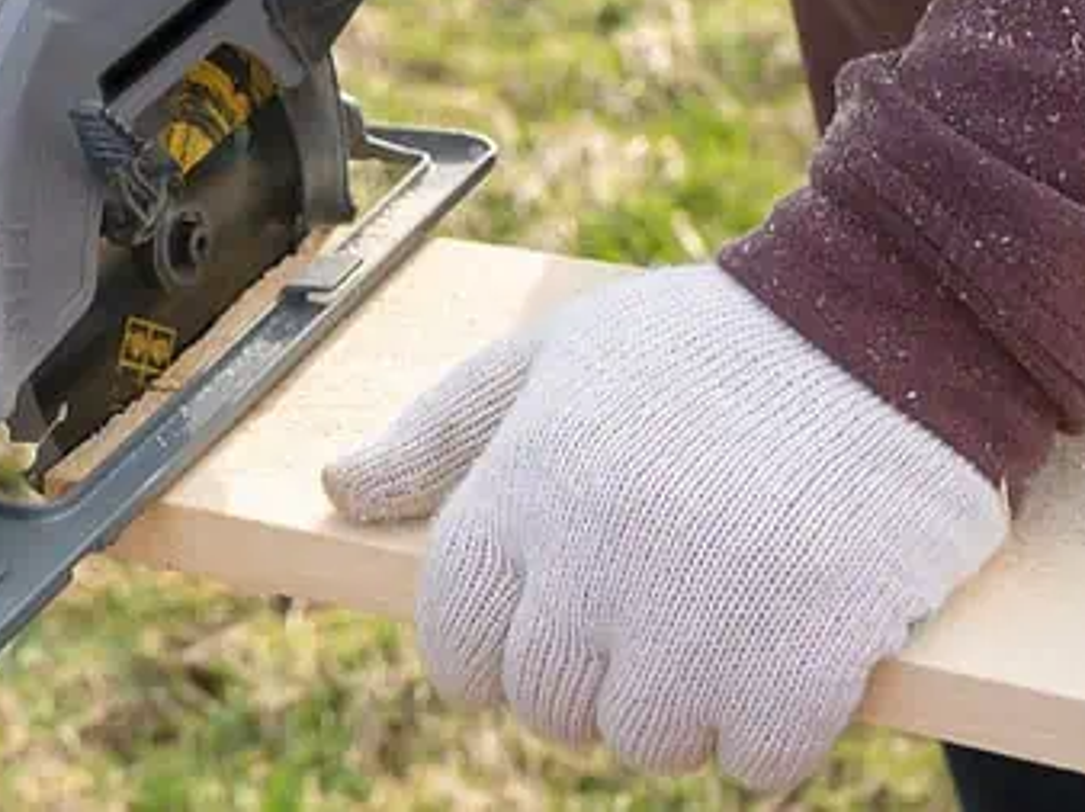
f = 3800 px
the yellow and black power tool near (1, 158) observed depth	92 cm.
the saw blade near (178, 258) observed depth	99 cm.
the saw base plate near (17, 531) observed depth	93 cm.
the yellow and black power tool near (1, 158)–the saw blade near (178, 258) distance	9 cm.
